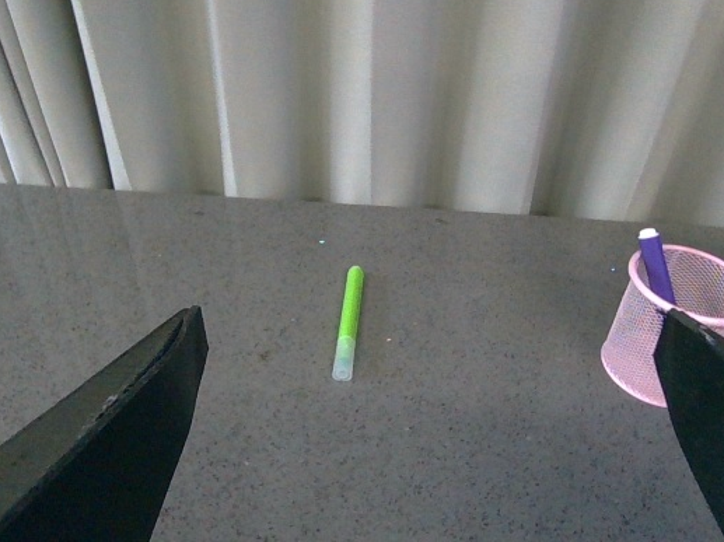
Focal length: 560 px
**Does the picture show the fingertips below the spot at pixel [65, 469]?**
no

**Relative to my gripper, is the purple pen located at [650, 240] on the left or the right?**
right

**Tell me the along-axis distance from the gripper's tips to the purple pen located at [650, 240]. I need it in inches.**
11.2 inches

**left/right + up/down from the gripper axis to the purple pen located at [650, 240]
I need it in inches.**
right 8.1 inches / down 6.4 inches

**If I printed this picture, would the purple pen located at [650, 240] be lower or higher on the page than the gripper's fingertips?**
higher

